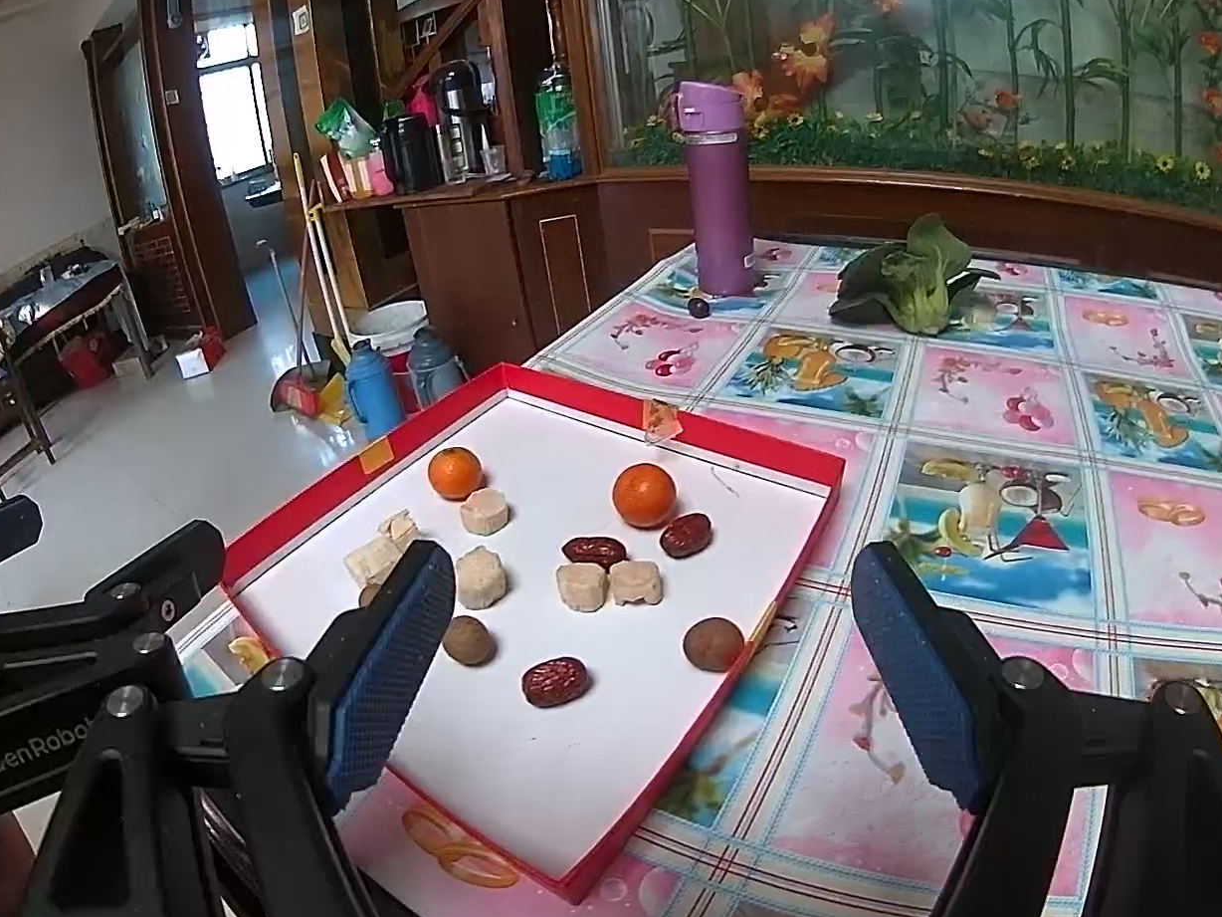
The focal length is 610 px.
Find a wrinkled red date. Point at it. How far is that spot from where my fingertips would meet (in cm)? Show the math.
Where the fingertips would meet: pixel (657, 551), depth ≈ 12.9 cm
Wrinkled red date: pixel (601, 552), depth ≈ 29.1 cm
Forward = object depth - fingertip depth = 29.1 - 12.9 = 16.2 cm
Right of the fingertips ≈ -2.6 cm
Down from the fingertips ≈ 4.6 cm
Straight-line distance = sqrt(forward^2 + right^2 + down^2) = sqrt(16.2^2 + (-2.6)^2 + 4.6^2) = 17.0 cm
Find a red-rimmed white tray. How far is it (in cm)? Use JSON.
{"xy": [557, 786], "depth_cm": 19.6}
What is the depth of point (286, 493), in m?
1.629
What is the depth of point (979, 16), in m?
1.054
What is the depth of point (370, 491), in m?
0.358
